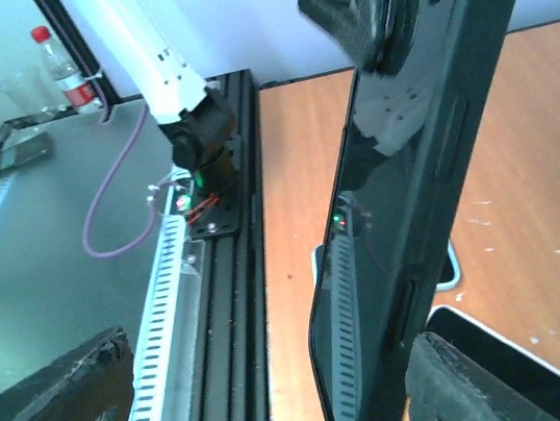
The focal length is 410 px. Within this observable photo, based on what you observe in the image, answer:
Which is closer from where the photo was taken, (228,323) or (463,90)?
(463,90)

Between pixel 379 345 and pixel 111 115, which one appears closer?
pixel 379 345

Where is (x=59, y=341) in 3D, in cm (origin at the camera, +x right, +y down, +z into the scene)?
(-27.5, 16.3, 49.6)

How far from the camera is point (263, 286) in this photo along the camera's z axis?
19.28 inches

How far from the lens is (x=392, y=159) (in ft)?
0.34

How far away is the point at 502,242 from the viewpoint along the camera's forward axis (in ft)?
1.49

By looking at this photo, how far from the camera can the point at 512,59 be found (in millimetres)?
648

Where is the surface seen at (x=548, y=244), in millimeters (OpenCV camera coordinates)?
(287, 36, 442)

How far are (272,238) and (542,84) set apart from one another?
45.3 cm

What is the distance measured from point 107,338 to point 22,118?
39.73 inches

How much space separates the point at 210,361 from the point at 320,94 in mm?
470

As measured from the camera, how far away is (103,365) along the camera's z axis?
7.4 cm

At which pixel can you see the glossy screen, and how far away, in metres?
(397,221), 0.096 metres

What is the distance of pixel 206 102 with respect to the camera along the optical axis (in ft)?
1.60

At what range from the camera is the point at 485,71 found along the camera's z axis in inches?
3.21

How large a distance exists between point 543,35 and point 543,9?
134mm

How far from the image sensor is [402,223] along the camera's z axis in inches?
3.63
